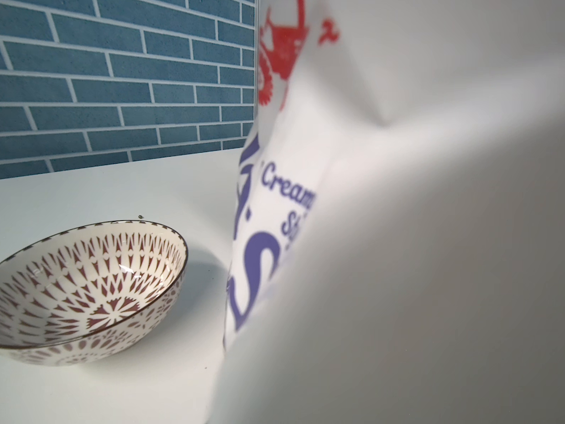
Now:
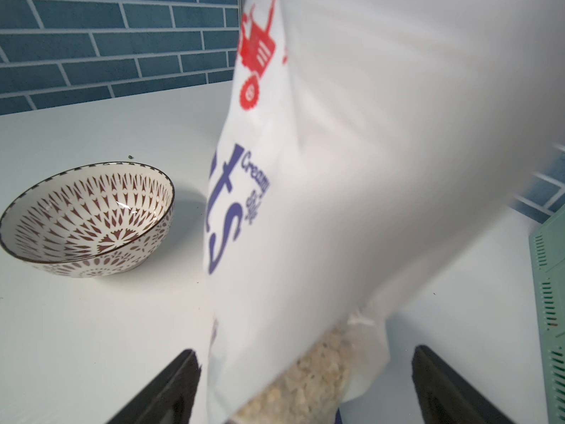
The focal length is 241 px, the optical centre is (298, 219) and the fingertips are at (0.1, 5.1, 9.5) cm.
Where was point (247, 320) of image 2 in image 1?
out of view
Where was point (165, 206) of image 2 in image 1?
[175, 269]
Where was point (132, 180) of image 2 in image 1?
[140, 240]
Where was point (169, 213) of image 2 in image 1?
[180, 279]
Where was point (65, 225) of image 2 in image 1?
[54, 293]
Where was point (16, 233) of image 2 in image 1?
out of view
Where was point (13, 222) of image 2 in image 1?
out of view
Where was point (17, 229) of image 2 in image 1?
out of view
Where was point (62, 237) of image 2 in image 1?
[47, 309]
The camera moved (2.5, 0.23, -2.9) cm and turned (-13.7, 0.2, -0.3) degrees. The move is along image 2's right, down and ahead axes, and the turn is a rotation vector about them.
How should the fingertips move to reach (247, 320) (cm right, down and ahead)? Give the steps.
Same point in image 1: out of view, so can't triangulate
Estimated depth ≈ 8.5 cm
Right of the camera ≈ -1.8 cm
Down from the camera ≈ 3.3 cm
Offset = (right, down, depth) - fingertips = (-1.8, 3.3, 8.5) - (0.1, 5.1, 9.5) = (-1.9, -1.8, -1.0) cm
If I closed now, would that point be between the fingertips? no
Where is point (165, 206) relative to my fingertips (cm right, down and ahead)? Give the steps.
Same point in image 1: (175, 269)
Lens distortion: small
Corrected for the turn = (175, 269) rotated by (13.7, -0.2, 0.3) degrees = (176, 210)
Shift in x = 176 - 165 = 11 px
Pixels from centre = 176 - 298 = -122 px
Depth = (focal length * move right - pixels from centre * move ahead) / shift = (241 * 2.5 - (-122) * (-2.9)) / 11 = (602.5 - 353.8) / 11 = 248.7 / 11 = 22.6 cm
Right of the camera = (x - centre x) * depth / focal length = (165 - 298) * 22.6 / 241 = -12.5 cm
Down from the camera = (y - centre y) * depth / focal length = (206 - 219) * 22.6 / 241 = -1.2 cm
Offset = (right, down, depth) - fingertips = (-12.5, -1.2, 22.6) - (0.1, 5.1, 9.5) = (-12.6, -6.3, 13.1) cm
If I closed now, would that point be between the fingertips? no
